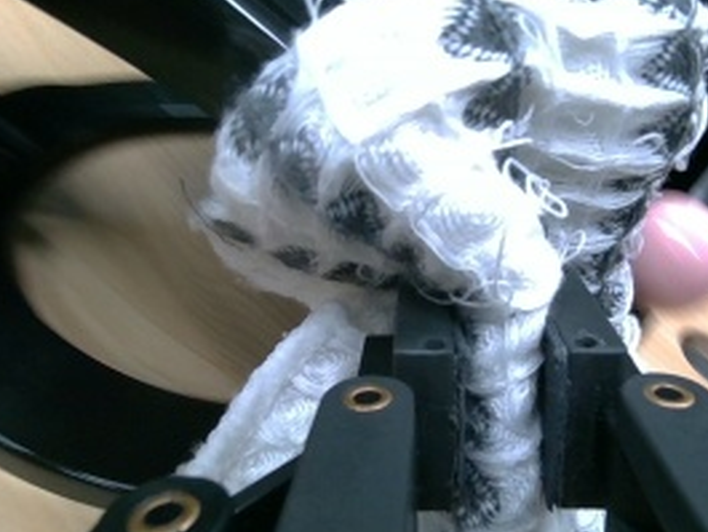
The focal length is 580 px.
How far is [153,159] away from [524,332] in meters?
0.28

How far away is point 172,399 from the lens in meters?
0.22

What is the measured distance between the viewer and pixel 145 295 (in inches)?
10.06

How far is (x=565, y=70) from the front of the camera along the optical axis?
0.09 m

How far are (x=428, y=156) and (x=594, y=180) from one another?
0.03 meters

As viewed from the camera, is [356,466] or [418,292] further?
[418,292]

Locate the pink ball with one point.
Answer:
(679,249)

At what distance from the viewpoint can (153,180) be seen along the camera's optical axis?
30.8 centimetres

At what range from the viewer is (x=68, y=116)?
12.17 inches

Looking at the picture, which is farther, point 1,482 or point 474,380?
point 1,482

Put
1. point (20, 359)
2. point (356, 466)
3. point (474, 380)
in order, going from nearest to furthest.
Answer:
point (356, 466)
point (474, 380)
point (20, 359)

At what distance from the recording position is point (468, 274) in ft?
0.26

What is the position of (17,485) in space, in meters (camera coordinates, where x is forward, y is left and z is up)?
(0.190, 0.100, -0.066)

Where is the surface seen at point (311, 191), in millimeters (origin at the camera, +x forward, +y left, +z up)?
(89, 6, 11)

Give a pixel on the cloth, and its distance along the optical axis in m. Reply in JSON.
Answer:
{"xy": [460, 102], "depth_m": 0.083}

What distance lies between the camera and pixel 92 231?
0.27 metres

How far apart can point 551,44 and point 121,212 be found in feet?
0.80

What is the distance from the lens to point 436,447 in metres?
0.07

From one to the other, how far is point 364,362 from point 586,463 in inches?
1.34
